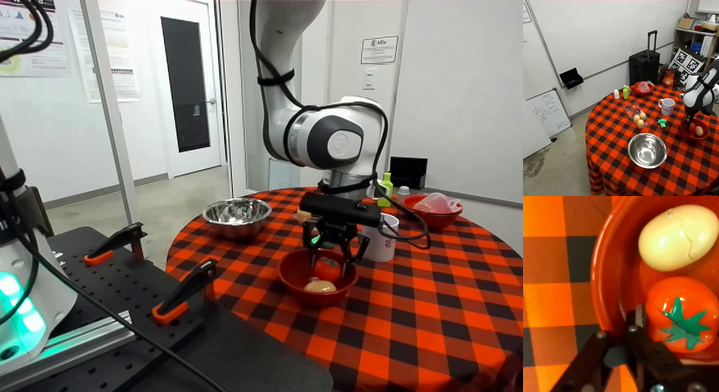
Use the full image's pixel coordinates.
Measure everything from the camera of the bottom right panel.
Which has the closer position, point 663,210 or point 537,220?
point 663,210

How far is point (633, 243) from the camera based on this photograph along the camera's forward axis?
16.8 cm

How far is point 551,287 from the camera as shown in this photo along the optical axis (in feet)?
0.646

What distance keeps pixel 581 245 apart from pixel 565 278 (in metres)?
0.035

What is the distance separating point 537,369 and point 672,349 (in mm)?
147

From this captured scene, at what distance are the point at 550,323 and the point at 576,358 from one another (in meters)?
0.115

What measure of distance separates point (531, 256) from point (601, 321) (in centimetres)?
9.6

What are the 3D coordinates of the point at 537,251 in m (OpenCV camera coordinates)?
(-0.075, -0.039, 0.190)

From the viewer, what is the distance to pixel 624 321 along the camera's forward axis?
169 mm

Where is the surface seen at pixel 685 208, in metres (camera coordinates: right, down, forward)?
(0.046, -0.060, 0.138)

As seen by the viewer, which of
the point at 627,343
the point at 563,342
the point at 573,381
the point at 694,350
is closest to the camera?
the point at 573,381

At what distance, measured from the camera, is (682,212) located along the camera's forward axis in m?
0.137

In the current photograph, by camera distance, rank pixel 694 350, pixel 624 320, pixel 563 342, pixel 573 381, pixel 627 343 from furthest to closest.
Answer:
pixel 563 342
pixel 624 320
pixel 694 350
pixel 627 343
pixel 573 381

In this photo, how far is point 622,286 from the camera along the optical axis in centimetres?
17.2

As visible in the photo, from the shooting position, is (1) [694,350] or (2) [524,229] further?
(2) [524,229]

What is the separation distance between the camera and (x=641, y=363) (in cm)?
10.1

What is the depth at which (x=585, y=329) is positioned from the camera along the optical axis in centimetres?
20.5

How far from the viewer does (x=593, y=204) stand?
0.181 metres

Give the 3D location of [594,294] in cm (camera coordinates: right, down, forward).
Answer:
(-1.9, 0.0, 14.8)

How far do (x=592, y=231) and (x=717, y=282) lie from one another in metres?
0.124

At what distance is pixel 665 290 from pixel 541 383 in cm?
16.8

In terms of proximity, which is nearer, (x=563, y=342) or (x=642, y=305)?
(x=642, y=305)

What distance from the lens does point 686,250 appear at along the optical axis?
141 mm
